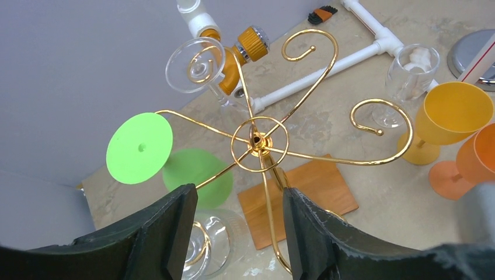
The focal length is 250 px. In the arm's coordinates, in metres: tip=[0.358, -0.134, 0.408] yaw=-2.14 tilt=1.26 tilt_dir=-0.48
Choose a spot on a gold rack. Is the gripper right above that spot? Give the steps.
Gold rack: at (258, 141)
Going straight down, the gripper lands at: (297, 230)
Gap right in the picture ~ -0.004 m
Gap up in the picture ~ 0.056 m
Picture right, in the arm's axes = (cos(yaw), sin(yaw)) = (cos(-2.14), sin(-2.14)) = (-0.539, -0.842)
Picture up, in the arm's axes = (-sin(yaw), cos(yaw)) = (0.842, -0.539)
Move = gap right * picture right + gap up * picture up = -0.004 * (-0.539, -0.842) + 0.056 * (0.842, -0.539) = (0.049, -0.027) m
New position = tip + move = (0.358, -0.134) + (0.049, -0.027) = (0.407, -0.161) m
Distance to move = sqrt(0.049**2 + (-0.027)**2) = 0.056 m
Lined up (within 0.02 m)? 0.056 >= 0.02, so no
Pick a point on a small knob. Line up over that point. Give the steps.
Small knob: at (253, 42)
Going straight down, the gripper lands at: (297, 230)
Gap right in the picture ~ -0.012 m
Gap up in the picture ~ 0.191 m
Picture right, in the arm's axes = (cos(yaw), sin(yaw)) = (cos(-2.14), sin(-2.14)) = (-0.539, -0.842)
Picture up, in the arm's axes = (-sin(yaw), cos(yaw)) = (0.842, -0.539)
Move = gap right * picture right + gap up * picture up = -0.012 * (-0.539, -0.842) + 0.191 * (0.842, -0.539) = (0.167, -0.093) m
New position = tip + move = (0.358, -0.134) + (0.167, -0.093) = (0.525, -0.227) m
Distance to move = sqrt(0.167**2 + (-0.093)**2) = 0.191 m
Already lined up (within 0.02 m)? 0.191 >= 0.02, so no
